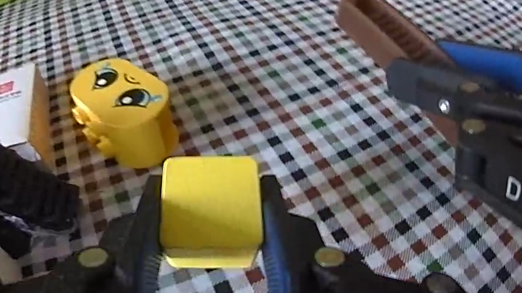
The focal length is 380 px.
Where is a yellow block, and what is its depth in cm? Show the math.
Location: (209, 216)
Edges: (160, 212), (261, 212)
Size in the image = 261 - 160 = 101 px
Actual size: about 2.9 cm
Depth = focal length * actual size / size in the image = 380 * 2.9 / 101 = 10.9 cm
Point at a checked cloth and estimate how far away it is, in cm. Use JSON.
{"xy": [282, 31], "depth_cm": 26.5}
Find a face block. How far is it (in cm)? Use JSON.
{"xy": [123, 112], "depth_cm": 17.1}
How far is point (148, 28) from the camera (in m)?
0.286
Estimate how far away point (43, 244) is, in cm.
15.2
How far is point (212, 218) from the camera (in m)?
0.100
